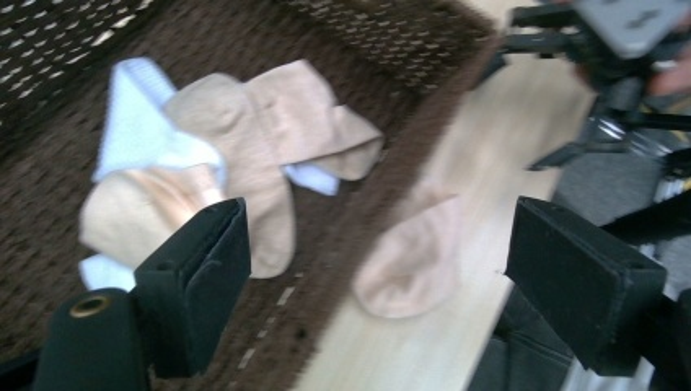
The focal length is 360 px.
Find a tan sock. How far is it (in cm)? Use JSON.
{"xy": [404, 281], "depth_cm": 29.6}
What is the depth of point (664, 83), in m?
0.24
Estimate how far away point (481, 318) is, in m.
0.32
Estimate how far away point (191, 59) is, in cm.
30.4
